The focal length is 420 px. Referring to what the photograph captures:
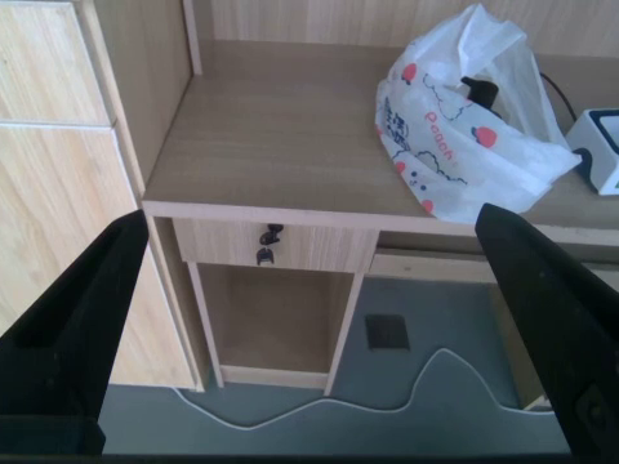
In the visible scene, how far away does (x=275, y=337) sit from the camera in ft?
3.155

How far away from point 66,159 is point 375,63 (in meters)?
0.525

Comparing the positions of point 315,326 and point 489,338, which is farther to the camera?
point 489,338

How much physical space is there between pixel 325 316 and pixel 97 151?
0.686m

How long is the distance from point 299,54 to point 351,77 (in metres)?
0.109

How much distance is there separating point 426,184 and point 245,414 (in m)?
0.700

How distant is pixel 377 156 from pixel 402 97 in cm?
8.4

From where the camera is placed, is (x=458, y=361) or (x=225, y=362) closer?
(x=225, y=362)

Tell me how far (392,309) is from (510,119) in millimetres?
654

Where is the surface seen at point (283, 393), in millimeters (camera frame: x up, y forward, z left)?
(-384, 988, 63)

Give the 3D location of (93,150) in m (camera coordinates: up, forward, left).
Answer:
(0.089, 0.443, 0.235)

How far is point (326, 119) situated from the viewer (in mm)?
632

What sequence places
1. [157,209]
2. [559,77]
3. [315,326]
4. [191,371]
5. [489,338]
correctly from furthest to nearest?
[489,338], [315,326], [191,371], [559,77], [157,209]

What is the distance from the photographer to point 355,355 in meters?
1.060

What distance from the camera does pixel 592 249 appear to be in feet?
2.012

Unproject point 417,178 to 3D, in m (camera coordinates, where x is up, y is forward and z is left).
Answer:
(0.065, 0.537, -0.132)

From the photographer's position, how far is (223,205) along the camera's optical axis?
0.505m

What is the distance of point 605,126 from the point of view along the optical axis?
0.576 metres

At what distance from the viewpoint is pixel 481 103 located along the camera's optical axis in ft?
1.601

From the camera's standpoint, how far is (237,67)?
70.5 cm

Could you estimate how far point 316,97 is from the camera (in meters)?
0.666

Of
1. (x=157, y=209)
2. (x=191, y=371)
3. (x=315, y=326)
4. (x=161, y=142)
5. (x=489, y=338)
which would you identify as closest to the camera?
(x=157, y=209)

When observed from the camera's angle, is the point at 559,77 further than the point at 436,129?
Yes
